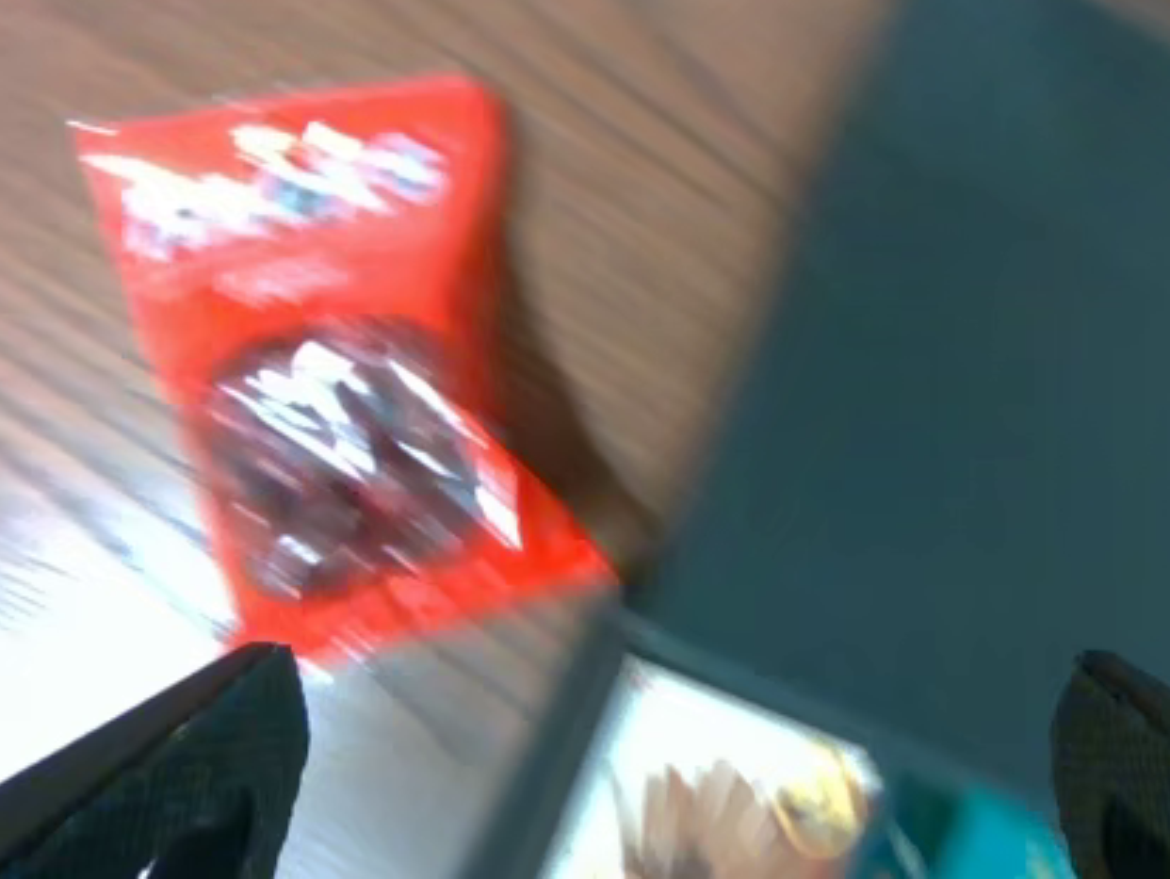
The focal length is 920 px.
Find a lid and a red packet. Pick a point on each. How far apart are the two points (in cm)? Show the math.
Lid: pixel (1018, 479), depth: about 25.9 cm
Red packet: pixel (298, 204), depth: about 26.7 cm
Offset in the image plane: about 22.1 cm
Depth offset = 26.7 - 25.9 = 0.8 cm
Straight-line distance = sqrt(offset in the image plane^2 + depth offset^2) = sqrt(22.1^2 + 0.8^2) = 22.1 cm
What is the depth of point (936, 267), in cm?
28.3
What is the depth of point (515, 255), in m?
0.289
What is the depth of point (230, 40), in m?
0.282
